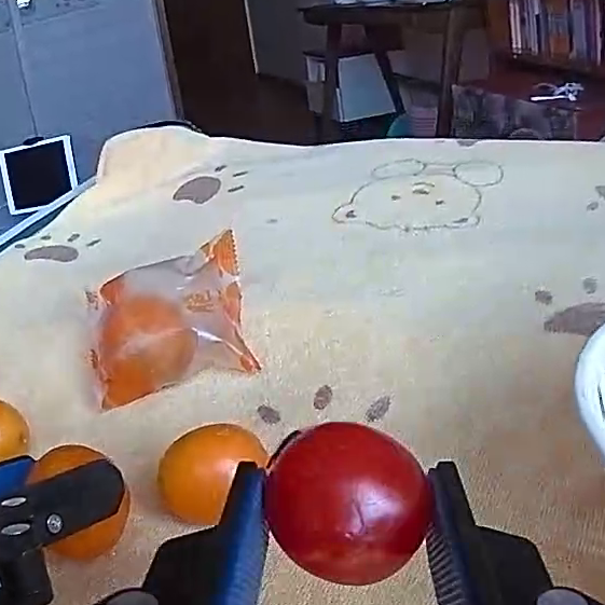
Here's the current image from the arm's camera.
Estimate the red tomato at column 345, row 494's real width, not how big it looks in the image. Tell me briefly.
The red tomato at column 345, row 494 measures 30 millimeters across.

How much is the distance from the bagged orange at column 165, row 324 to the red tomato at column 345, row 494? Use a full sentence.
The distance from the bagged orange at column 165, row 324 to the red tomato at column 345, row 494 is 211 millimeters.

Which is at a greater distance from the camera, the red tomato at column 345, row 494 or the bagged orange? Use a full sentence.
Of the pair the red tomato at column 345, row 494 and the bagged orange, the one farther out is the bagged orange.

